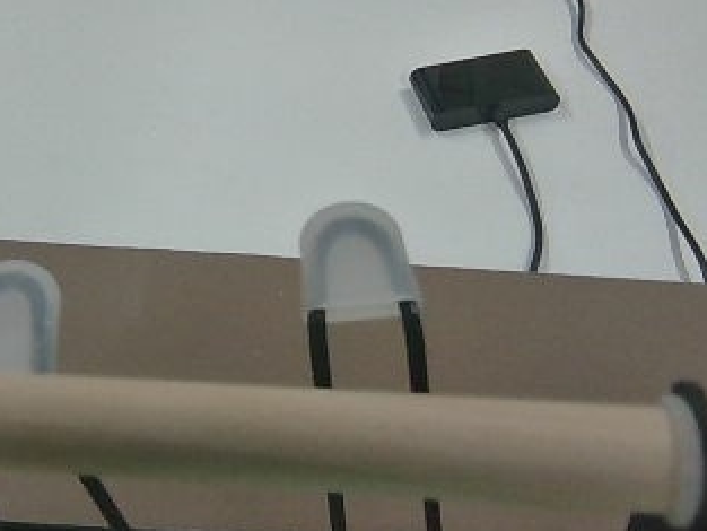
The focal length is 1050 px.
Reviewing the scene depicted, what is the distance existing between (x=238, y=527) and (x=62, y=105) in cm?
36.7

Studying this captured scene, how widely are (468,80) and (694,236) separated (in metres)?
0.150

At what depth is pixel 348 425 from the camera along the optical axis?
0.484ft

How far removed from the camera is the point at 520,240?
550 millimetres

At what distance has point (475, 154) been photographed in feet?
1.942

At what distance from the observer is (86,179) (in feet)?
1.896

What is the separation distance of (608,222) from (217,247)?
0.200 m

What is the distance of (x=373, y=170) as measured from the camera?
0.582 m

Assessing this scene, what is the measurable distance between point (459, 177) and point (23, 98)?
0.882 ft

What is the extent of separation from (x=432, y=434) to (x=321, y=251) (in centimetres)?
5.6

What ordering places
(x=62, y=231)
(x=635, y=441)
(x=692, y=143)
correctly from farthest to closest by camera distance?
(x=692, y=143)
(x=62, y=231)
(x=635, y=441)

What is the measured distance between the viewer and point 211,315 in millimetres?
385

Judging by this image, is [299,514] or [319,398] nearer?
[319,398]

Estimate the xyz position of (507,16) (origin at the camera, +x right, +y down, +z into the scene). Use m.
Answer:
(0.097, -0.158, 0.675)

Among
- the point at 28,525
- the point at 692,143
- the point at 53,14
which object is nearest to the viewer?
the point at 28,525

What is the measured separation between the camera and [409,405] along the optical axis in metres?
0.150

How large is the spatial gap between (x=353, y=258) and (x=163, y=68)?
0.480 meters

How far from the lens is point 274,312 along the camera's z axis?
38.6 centimetres

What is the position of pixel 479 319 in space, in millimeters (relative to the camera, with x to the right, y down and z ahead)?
(44, 19, 385)

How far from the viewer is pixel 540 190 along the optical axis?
0.574 metres

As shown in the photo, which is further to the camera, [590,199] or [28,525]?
[590,199]

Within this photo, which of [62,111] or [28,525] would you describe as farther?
[62,111]

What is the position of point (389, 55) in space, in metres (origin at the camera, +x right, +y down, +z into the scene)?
(0.022, -0.130, 0.649)
